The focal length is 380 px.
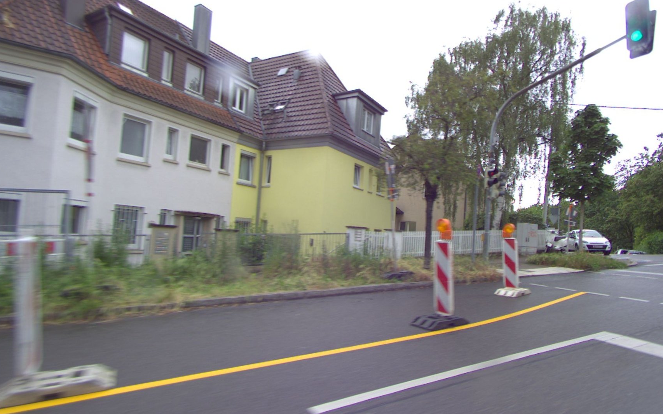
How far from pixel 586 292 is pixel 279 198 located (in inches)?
508

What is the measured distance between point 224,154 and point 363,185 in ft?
22.8

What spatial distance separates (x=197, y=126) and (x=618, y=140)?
1587cm

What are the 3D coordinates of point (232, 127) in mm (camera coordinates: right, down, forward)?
(-4265, -3292, 16835)

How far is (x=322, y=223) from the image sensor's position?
54.7 ft

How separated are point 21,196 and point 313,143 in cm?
1021

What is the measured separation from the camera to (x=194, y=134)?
15.8 meters

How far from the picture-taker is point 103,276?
21.2ft

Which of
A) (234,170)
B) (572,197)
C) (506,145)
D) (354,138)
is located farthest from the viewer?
(354,138)

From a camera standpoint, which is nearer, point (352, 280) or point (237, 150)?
point (352, 280)

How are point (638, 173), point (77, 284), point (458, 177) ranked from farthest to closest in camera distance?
point (638, 173), point (458, 177), point (77, 284)

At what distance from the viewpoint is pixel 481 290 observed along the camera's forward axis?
8075mm

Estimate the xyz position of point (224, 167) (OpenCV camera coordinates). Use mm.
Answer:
(-4708, -1676, 17008)

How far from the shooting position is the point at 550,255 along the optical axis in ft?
43.2

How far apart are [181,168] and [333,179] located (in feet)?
20.8

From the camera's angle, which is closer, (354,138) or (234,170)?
(234,170)

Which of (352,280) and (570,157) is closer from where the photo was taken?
(352,280)

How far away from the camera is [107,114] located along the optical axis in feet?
41.9

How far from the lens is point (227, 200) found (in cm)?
1710

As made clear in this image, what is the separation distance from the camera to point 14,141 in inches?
403

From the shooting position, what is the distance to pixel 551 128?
16.6 m

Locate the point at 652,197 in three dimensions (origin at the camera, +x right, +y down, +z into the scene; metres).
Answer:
(26.41, -0.76, 30.52)

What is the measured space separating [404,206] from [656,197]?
2165 centimetres
